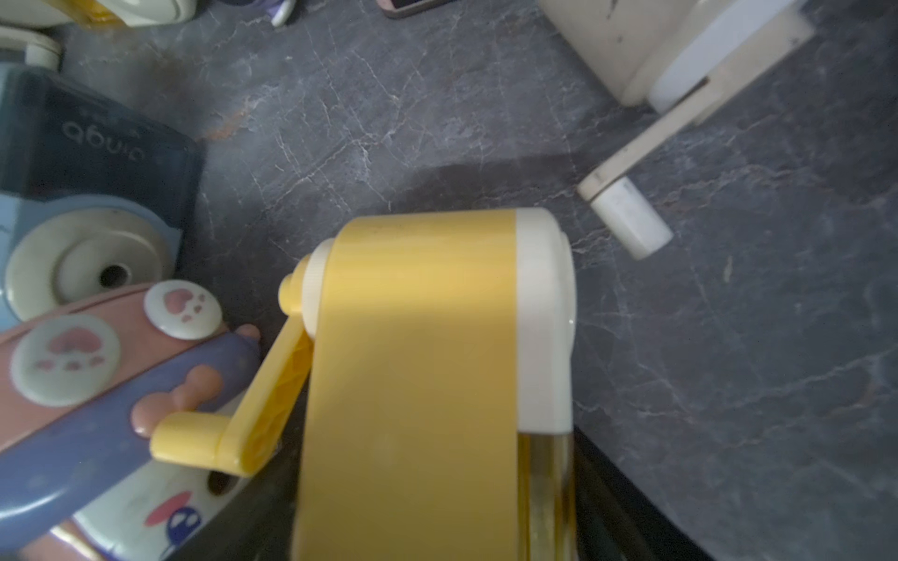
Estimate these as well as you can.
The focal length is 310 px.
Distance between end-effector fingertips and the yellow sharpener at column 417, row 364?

1.6 inches.

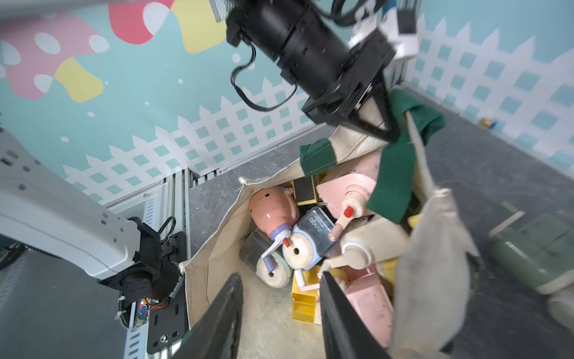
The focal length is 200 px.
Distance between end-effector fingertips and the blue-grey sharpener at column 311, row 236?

7.6 inches.

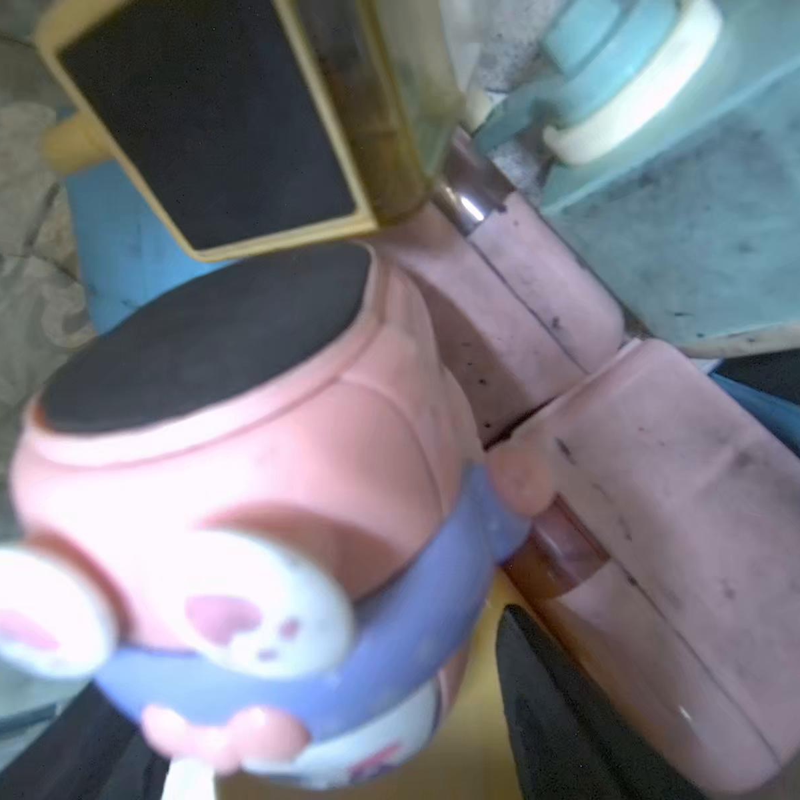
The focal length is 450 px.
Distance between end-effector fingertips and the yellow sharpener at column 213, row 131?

3.8 inches.

